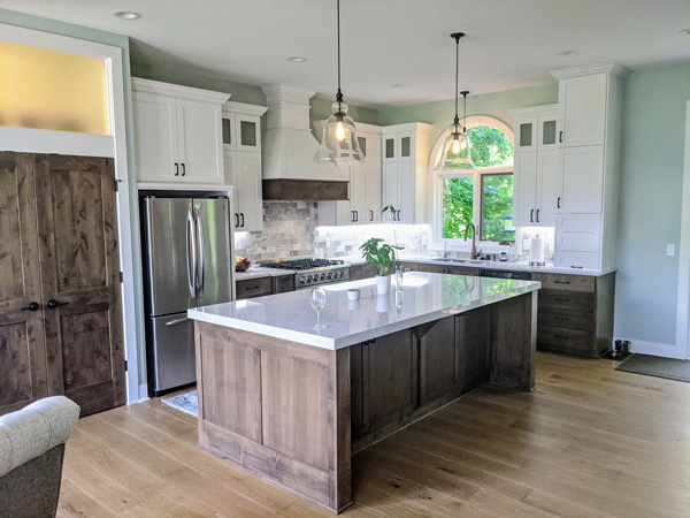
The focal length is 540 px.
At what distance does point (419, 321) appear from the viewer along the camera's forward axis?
123 inches

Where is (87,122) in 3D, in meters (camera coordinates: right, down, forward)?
(-1.98, -1.05, 4.20)

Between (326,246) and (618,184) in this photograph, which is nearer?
(618,184)

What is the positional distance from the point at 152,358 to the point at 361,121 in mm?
4209

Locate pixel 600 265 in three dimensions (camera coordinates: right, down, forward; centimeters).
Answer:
(251, 6, 534)

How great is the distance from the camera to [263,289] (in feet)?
17.7

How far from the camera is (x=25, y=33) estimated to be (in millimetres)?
3648

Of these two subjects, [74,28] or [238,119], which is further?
[238,119]

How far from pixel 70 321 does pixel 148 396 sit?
921mm

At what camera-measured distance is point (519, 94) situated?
620 cm

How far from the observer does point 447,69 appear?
5242mm

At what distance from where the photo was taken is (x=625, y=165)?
5.53 metres

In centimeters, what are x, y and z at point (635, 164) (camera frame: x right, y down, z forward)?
(292, -96, 547)

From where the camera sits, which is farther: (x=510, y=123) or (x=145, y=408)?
(x=510, y=123)

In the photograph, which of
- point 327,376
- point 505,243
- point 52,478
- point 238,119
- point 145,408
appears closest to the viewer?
point 52,478

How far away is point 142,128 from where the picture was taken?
4418mm

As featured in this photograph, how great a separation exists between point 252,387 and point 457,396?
1883 millimetres

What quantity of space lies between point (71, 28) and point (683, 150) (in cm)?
538

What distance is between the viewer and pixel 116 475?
10.5ft

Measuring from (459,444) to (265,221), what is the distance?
352cm

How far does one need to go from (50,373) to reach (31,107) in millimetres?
1934

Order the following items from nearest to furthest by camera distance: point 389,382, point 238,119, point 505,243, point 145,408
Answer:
1. point 389,382
2. point 145,408
3. point 238,119
4. point 505,243

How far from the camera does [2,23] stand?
11.7 ft
